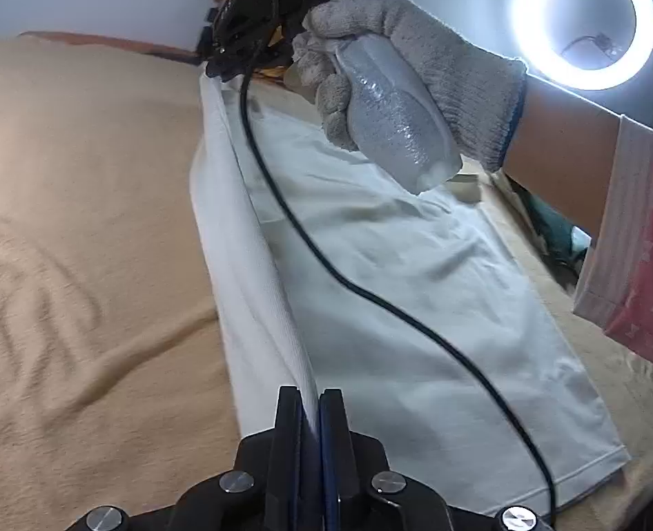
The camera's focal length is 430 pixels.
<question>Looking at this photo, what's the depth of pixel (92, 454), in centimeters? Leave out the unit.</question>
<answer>12.8</answer>
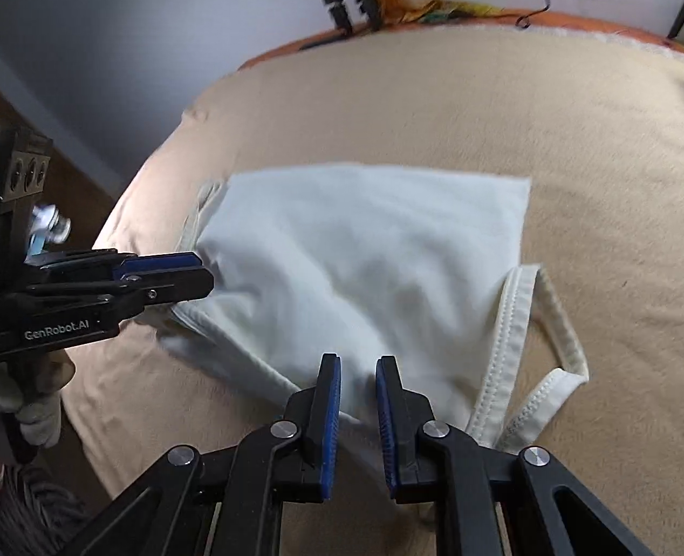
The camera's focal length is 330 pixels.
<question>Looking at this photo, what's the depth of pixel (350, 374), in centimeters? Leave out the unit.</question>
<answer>12.7</answer>
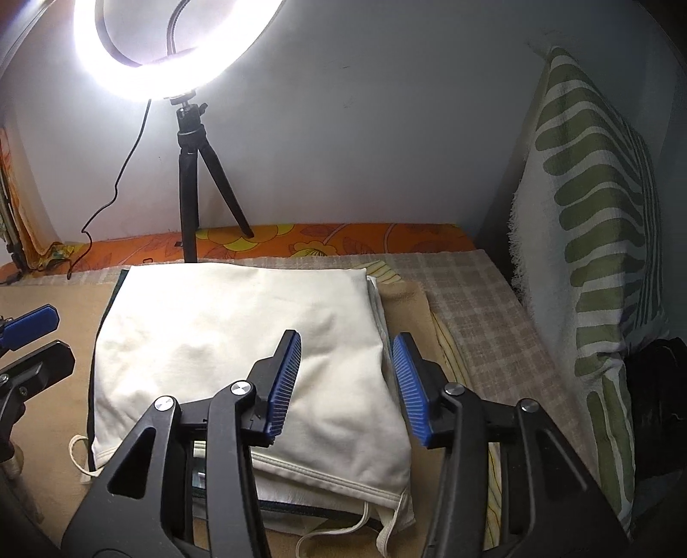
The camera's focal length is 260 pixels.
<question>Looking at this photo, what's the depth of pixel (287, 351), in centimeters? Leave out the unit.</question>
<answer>10.1</answer>
